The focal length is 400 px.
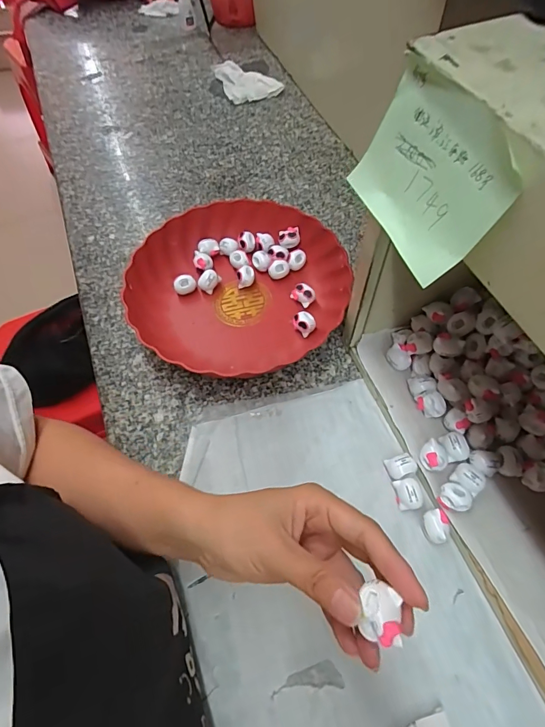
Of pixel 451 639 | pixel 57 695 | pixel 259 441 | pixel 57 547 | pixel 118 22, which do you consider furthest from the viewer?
pixel 118 22

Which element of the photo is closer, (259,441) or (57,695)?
(57,695)

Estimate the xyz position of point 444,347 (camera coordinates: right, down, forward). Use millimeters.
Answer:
(157, -15, 366)

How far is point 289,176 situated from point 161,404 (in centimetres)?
39.7

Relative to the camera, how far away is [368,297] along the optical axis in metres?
0.352

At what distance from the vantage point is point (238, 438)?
1.288 ft

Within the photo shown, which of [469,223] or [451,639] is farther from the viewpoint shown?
[451,639]

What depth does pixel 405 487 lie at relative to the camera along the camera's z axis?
34.4 centimetres

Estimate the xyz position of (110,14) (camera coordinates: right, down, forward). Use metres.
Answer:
(-0.393, -0.845, 0.971)

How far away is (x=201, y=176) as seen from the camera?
61.3 centimetres

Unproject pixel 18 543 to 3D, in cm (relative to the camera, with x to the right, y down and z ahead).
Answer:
(-11.7, 8.3, 18.5)

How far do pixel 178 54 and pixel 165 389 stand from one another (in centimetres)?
77.6

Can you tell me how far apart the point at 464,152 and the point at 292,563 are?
0.217m

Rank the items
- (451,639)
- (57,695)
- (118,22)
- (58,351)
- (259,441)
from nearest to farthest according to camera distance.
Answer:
(57,695) → (451,639) → (259,441) → (58,351) → (118,22)

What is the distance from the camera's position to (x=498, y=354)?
359 mm

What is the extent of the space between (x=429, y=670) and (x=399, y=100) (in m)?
0.376

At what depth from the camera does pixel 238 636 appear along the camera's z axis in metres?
0.309

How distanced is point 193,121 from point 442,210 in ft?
2.106

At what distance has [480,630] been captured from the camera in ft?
0.992

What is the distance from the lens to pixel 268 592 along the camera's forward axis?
32.6 cm

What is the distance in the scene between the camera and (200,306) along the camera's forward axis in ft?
1.580

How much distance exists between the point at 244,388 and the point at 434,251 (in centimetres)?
25.7

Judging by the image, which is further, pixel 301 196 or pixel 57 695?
pixel 301 196
